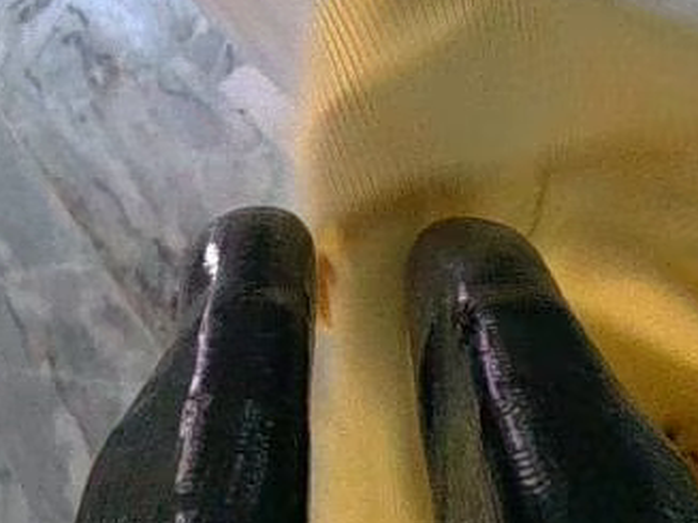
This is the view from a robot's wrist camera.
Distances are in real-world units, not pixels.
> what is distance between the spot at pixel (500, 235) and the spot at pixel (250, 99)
112.5 centimeters
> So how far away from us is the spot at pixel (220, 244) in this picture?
8.4 centimeters
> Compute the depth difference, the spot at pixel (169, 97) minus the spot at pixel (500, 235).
118.6 centimeters
